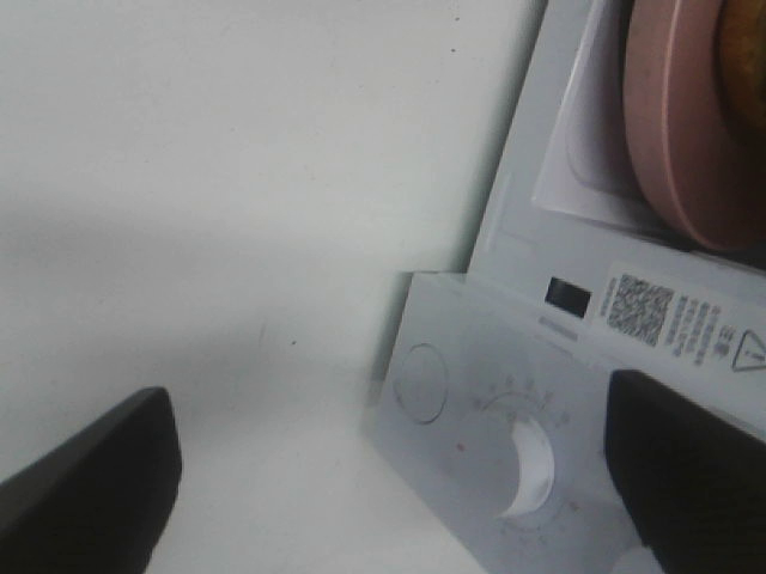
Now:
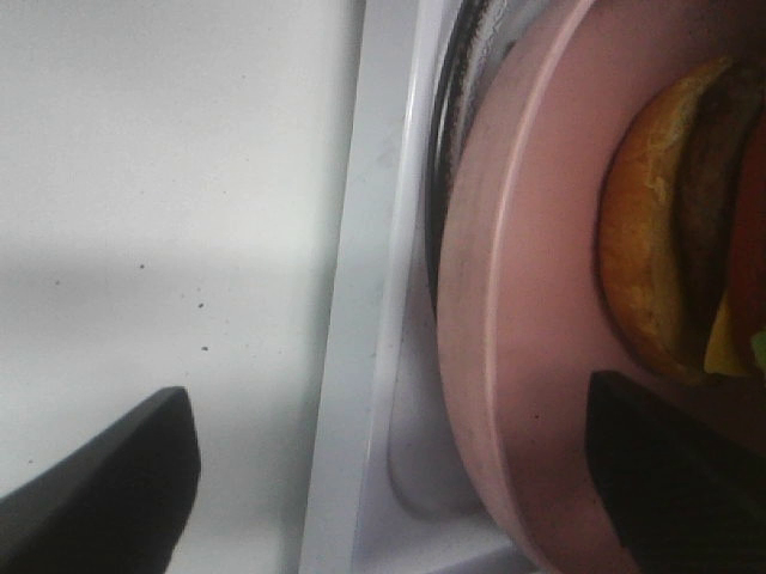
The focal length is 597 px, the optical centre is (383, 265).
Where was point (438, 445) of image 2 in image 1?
[594, 134]
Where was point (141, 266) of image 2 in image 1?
out of view
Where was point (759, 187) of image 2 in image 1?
out of view
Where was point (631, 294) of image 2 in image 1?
[737, 46]
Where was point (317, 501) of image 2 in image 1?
[512, 159]
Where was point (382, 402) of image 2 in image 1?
[573, 86]
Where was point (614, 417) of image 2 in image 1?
on the gripper
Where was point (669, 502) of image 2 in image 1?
on the gripper
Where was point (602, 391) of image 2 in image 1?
on the gripper
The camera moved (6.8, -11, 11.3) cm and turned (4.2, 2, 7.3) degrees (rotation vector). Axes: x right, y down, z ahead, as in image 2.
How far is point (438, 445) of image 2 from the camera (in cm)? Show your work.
Match in image 1: (594, 134)
Lens distortion: small
Without the rotation = (594, 134) rotated by (-4.2, -2, -7.3) degrees = (553, 157)
Shift in y = 157 − 445 = -288 px
Pixels from centre = 157 − 265 = -108 px
Depth = (focal length × move down − pixels from centre × move ahead) ÷ shift = (597 × (-11) − (-108) × 11.3) ÷ (-288) = (-6567 − (-1220.4)) ÷ (-288) = -5346.6 ÷ (-288) = 18.6 cm
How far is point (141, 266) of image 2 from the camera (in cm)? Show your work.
Match in image 1: out of view, so can't triangulate
Estimated depth ≈ 16.5 cm
